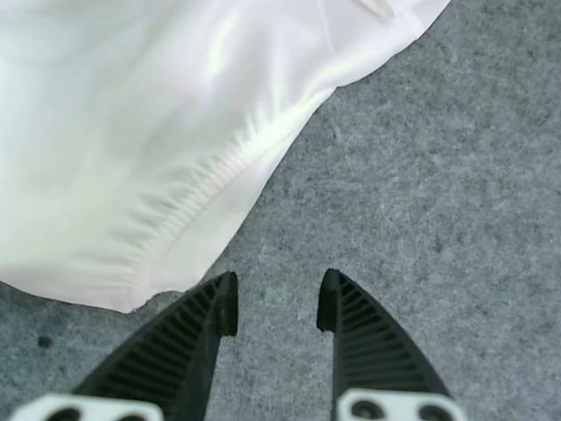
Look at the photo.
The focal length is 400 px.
1. How far away from the viewer does the grey table near (438, 176) sit?
That's 201mm.
2. Give me the depth of the spot at (56, 237).
About 172mm from the camera.
3. Tell me how far into the scene the spot at (410, 130) sits, measured from the camera.
The depth is 202mm.
4. Can you tell how far the spot at (323, 377) is from the camera?
I'd estimate 193mm.
5. Would you say the spot at (428, 353) sits under 380mm away from the camera? Reply YES or NO.
YES
